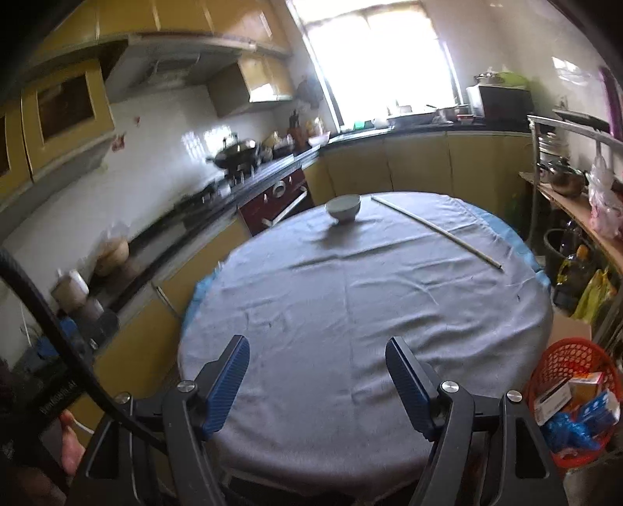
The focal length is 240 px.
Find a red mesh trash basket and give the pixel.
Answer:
(566, 359)

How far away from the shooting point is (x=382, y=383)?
0.294m

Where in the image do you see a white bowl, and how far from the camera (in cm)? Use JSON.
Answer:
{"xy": [343, 207], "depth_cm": 75.0}

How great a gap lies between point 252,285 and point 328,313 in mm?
250

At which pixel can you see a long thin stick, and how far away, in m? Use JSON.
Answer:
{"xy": [454, 240], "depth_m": 0.489}

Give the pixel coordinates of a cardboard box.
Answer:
[568,325]

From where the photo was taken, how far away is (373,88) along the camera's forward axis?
5.143ft

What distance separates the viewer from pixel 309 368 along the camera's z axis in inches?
13.96

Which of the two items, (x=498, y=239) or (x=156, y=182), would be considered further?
(x=156, y=182)

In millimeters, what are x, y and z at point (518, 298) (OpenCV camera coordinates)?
(348, 41, 298)

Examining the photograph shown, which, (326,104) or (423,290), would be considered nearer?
(423,290)

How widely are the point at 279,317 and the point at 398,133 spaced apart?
4.558 feet

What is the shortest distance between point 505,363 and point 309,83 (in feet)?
7.534

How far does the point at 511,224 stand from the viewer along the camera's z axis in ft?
4.032

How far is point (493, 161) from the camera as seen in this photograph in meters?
1.083

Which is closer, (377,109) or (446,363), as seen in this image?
(446,363)

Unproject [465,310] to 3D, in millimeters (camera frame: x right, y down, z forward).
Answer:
(247, 59, 335)

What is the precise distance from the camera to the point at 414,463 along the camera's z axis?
192 millimetres

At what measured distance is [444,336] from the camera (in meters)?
0.316

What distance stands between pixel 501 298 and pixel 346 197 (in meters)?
0.575

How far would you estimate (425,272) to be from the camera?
1.448 ft
